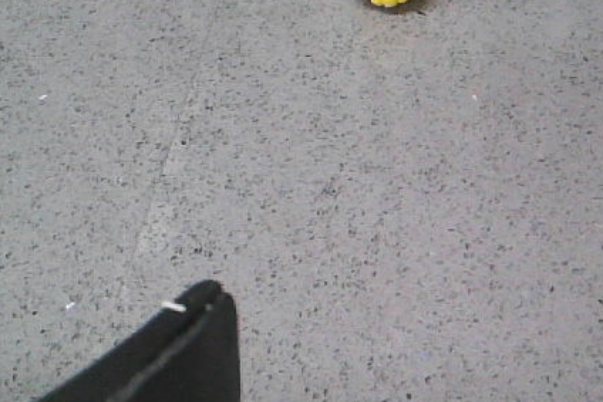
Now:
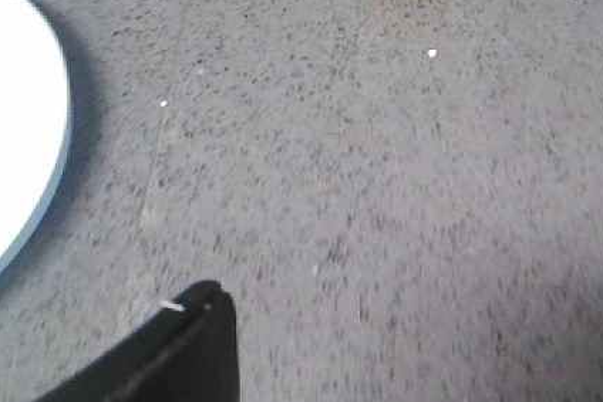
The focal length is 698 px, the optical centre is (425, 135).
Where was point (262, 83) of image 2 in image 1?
[272, 72]
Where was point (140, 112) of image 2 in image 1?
[169, 93]
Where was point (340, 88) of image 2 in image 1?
[337, 75]
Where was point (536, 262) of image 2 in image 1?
[500, 197]
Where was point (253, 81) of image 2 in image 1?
[265, 71]
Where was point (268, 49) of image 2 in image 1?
[278, 49]
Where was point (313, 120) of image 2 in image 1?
[313, 98]
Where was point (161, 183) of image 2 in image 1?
[182, 144]
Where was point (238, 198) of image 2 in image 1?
[247, 153]
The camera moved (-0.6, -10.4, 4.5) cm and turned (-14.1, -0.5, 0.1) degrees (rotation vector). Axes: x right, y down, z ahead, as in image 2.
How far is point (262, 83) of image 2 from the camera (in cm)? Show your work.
In image 1: (272, 72)
Lens distortion: small
Without the rotation = (272, 72) rotated by (14.1, 0.5, -0.1) degrees = (270, -108)
Parallax in y = -108 - 83 = -191 px
Pixels from centre = -108 - 135 = -243 px
Depth = (focal length × move down - pixels from centre × move ahead) / parallax = (698 × (-10.4) - (-243) × 4.5) / (-191) = (-7259.2 - (-1093.5)) / (-191) = -6165.7 / (-191) = 32.3 cm
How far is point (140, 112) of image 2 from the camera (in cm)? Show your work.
In image 1: (169, 93)
Lens distortion: small
Without the rotation = (169, 93) rotated by (14.1, 0.5, -0.1) degrees = (164, -85)
Parallax in y = -85 - 112 = -197 px
Pixels from centre = -85 - 135 = -220 px
Depth = (focal length × move down - pixels from centre × move ahead) / parallax = (698 × (-10.4) - (-220) × 4.5) / (-197) = (-7259.2 - (-990)) / (-197) = -6269.2 / (-197) = 31.8 cm
